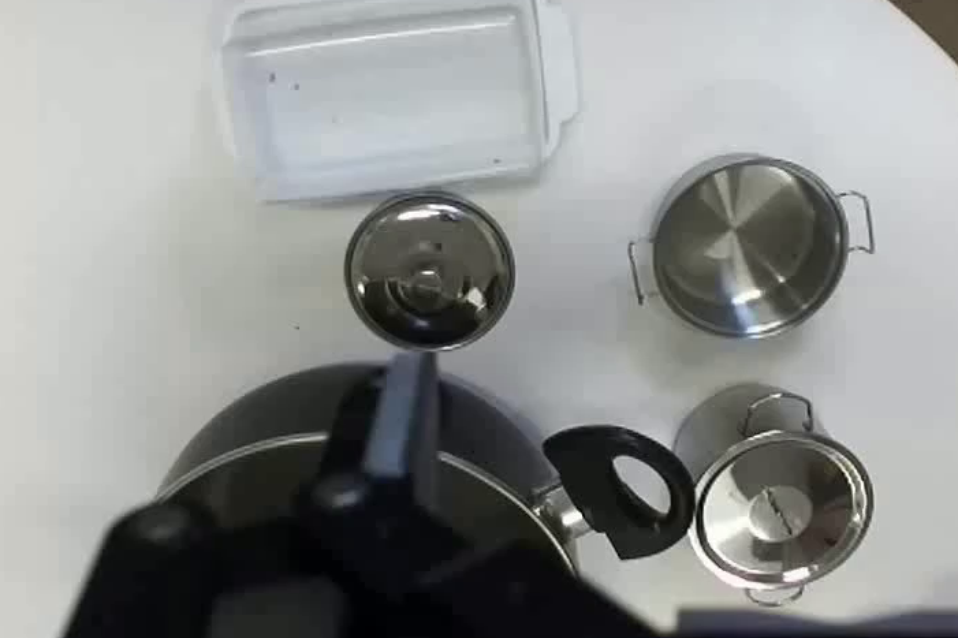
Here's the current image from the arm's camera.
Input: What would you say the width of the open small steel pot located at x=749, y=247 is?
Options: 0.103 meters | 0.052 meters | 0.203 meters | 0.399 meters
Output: 0.103 meters
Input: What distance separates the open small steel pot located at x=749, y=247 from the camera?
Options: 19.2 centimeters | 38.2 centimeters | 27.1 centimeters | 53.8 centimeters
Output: 53.8 centimeters
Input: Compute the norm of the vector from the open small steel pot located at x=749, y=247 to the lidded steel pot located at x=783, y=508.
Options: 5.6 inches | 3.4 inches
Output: 5.6 inches
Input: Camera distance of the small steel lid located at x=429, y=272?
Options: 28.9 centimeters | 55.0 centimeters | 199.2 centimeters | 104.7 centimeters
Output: 55.0 centimeters
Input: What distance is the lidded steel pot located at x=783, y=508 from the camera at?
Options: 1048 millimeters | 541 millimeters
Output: 541 millimeters
